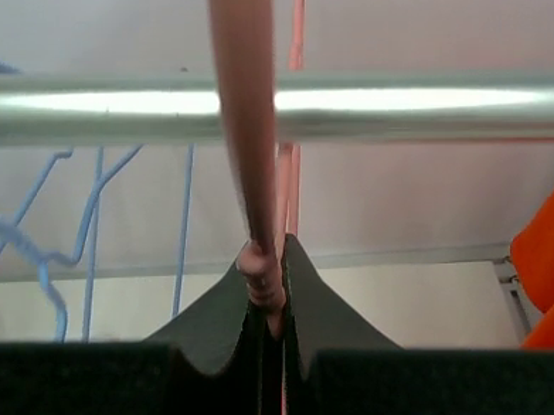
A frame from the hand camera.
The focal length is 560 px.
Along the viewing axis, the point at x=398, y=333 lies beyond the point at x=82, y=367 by 61.7 cm.
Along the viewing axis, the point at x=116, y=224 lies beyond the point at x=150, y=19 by 20.1 cm.
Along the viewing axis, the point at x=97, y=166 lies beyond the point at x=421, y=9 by 12.6 cm.
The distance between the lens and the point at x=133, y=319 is 68.6 cm.
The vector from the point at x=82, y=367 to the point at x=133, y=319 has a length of 68.3 cm.
